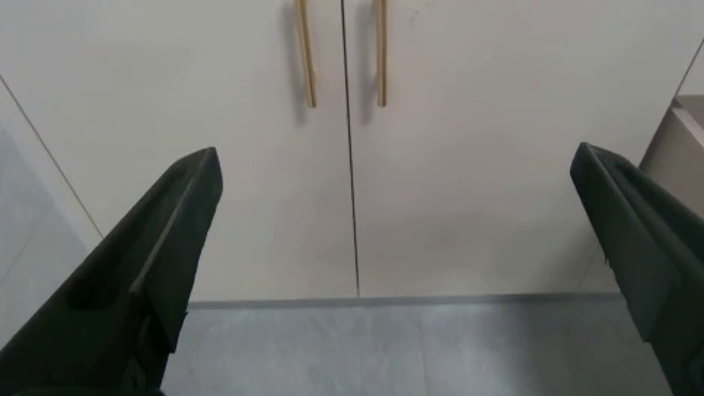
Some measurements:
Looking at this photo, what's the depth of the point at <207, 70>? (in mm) 516 millimeters
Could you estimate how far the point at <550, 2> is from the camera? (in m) 0.462 meters
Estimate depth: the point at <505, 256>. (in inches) 30.6 inches
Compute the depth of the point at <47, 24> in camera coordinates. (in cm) 47.9 centimeters
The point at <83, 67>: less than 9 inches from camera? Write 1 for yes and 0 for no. 0
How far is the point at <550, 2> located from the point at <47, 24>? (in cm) 50.8 centimeters
